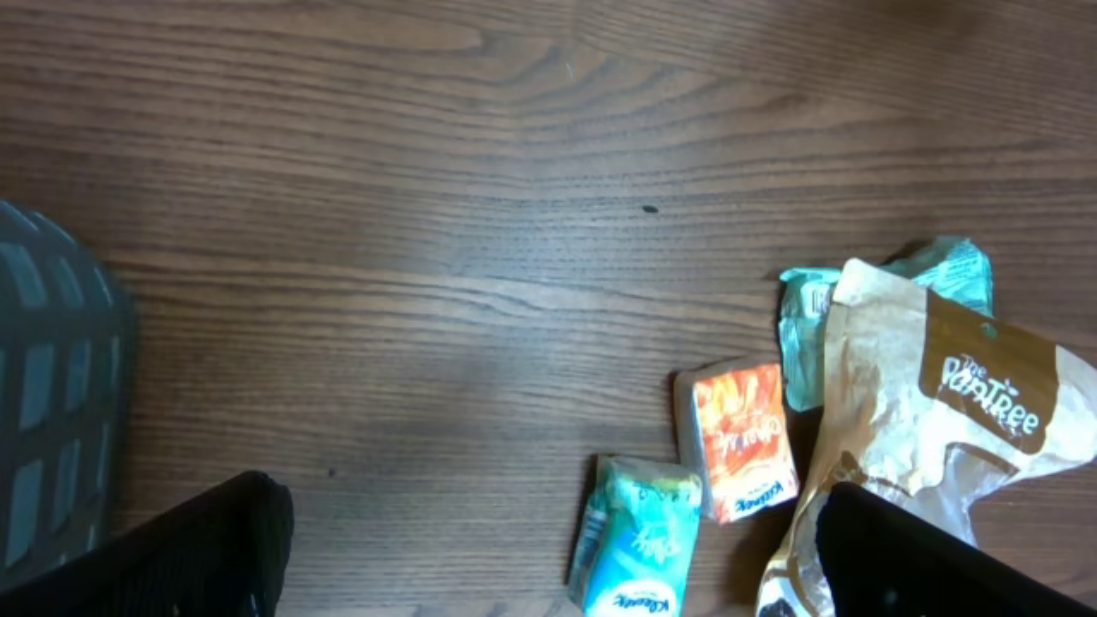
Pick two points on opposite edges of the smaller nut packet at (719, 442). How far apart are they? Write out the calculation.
Real size: about 5.5 cm
Edge pixels: (679, 449), (786, 432)
Size in the image = sqrt((786 - 679)^2 + (449 - 432)^2) = 108 px
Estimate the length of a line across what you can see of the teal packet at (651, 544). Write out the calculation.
Real size: about 5.4 cm
Edge pixels: (581, 529), (691, 553)
Size in the image = sqrt((691 - 581)^2 + (553 - 529)^2) = 113 px
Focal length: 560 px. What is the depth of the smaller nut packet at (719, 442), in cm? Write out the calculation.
Depth = focal length * real size / size in the image = 560 * 5.5 / 108 = 28.5 cm
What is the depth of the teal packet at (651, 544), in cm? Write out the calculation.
Depth = focal length * real size / size in the image = 560 * 5.4 / 113 = 26.8 cm
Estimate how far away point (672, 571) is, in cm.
26.4
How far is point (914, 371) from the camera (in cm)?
26.3
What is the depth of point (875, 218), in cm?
32.8
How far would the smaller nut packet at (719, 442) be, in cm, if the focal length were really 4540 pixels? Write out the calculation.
Depth = focal length * real size / size in the image = 4540 * 5.5 / 108 = 231.2 cm
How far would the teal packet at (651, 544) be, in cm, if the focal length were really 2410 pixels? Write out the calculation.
Depth = focal length * real size / size in the image = 2410 * 5.4 / 113 = 115.2 cm
